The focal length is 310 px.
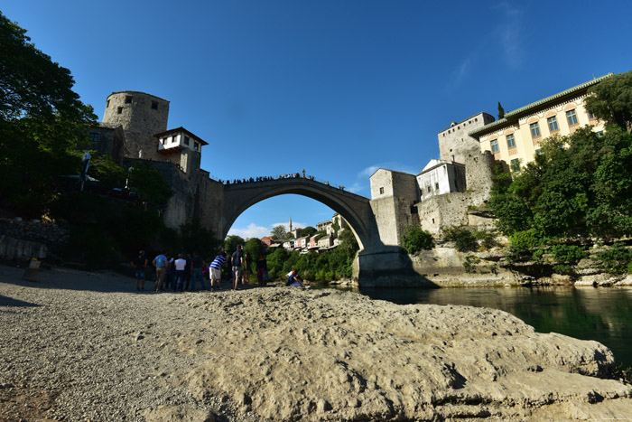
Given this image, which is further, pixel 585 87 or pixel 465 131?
pixel 465 131

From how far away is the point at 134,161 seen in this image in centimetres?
1944

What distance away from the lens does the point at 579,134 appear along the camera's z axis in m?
22.7

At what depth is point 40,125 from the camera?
45.5 feet

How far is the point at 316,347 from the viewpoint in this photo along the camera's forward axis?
4070mm

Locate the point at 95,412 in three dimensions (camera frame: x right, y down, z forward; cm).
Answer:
(-159, 145, 225)

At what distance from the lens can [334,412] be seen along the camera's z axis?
2.77 meters

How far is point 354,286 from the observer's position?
38000 millimetres

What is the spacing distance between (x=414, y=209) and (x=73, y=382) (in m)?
36.2

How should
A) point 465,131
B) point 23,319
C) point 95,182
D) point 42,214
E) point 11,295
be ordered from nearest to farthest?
point 23,319 → point 11,295 → point 42,214 → point 95,182 → point 465,131

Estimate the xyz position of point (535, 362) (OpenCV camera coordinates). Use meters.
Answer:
(2.87, 1.98, 4.07)

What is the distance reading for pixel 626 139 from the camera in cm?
1973

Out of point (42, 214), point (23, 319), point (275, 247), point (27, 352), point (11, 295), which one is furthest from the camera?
point (275, 247)

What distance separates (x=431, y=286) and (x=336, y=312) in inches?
989

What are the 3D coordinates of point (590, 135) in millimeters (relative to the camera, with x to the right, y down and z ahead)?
(19045, -5208, 21672)

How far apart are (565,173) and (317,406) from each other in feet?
80.4

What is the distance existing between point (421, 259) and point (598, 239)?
13.8 m

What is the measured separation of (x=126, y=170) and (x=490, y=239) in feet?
90.2

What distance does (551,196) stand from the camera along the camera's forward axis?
20.6m

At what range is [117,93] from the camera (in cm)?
3188

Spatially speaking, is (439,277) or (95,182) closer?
(95,182)

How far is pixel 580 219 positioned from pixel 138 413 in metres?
25.5

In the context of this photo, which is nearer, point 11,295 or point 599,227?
point 11,295
